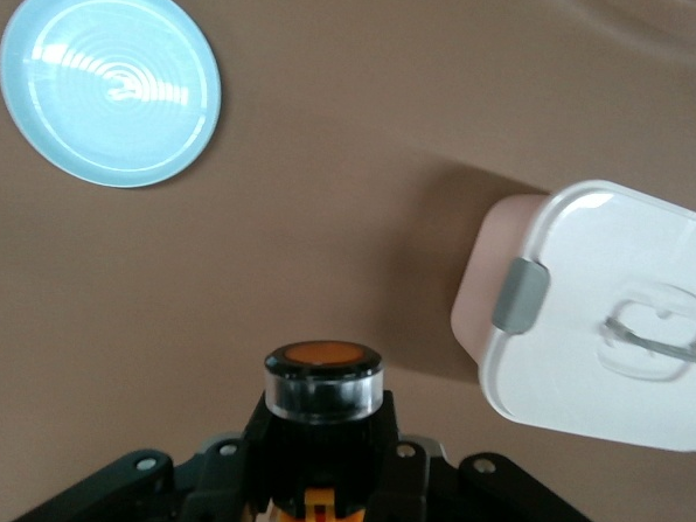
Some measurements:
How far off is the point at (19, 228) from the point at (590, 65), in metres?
0.640 metres
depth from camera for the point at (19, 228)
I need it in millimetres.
445 millimetres
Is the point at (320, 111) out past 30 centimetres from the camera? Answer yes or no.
yes
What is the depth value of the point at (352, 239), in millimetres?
512 millimetres
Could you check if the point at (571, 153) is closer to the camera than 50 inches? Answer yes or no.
yes
